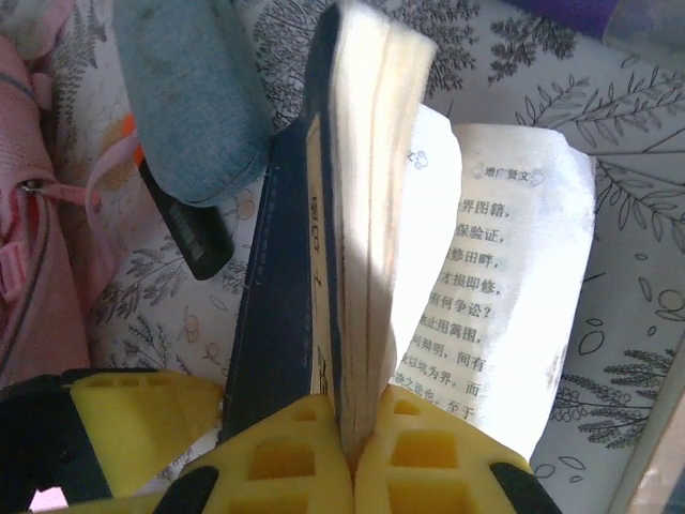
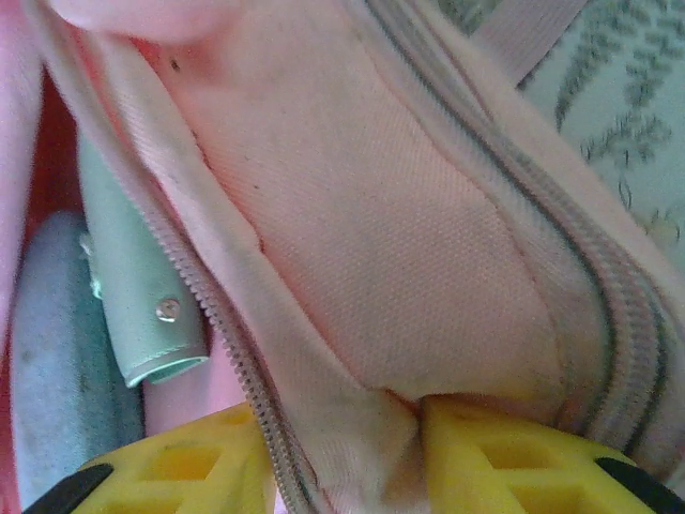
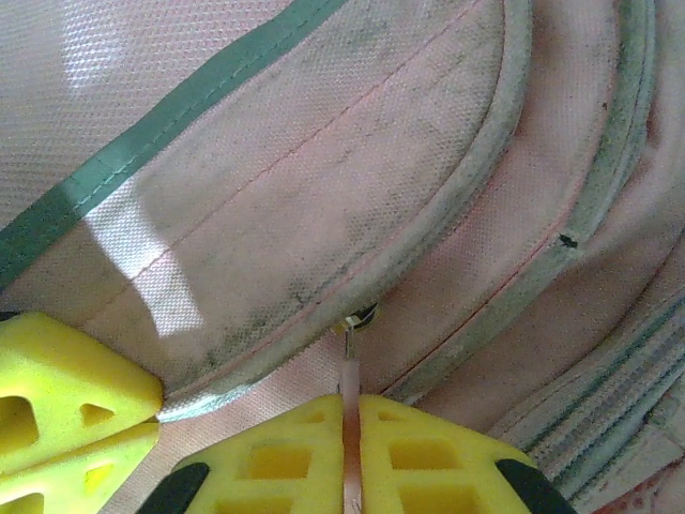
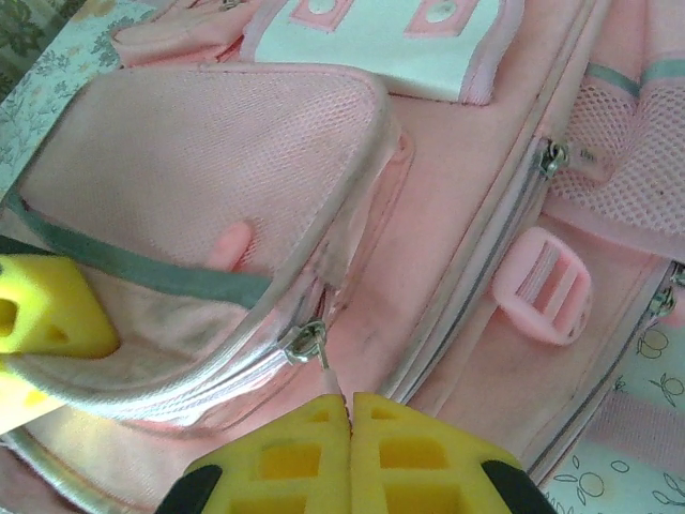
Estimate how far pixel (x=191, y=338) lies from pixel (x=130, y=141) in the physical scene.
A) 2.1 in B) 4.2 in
B)

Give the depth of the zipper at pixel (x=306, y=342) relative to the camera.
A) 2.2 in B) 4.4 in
B)

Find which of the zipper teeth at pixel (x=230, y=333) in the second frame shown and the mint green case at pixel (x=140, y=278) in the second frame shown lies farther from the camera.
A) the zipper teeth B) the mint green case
B)

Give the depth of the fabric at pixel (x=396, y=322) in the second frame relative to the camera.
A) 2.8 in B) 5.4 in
A)

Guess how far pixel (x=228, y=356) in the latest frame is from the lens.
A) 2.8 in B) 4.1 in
B)

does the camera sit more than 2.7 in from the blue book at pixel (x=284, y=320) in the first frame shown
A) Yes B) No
A)

